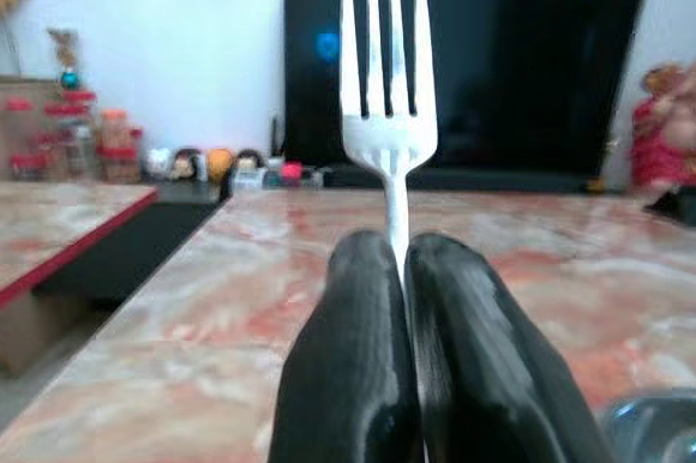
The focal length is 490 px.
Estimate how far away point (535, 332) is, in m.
0.069
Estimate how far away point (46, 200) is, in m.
0.866
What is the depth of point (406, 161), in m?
0.120
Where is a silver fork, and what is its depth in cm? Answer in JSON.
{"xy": [391, 145], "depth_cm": 12.1}
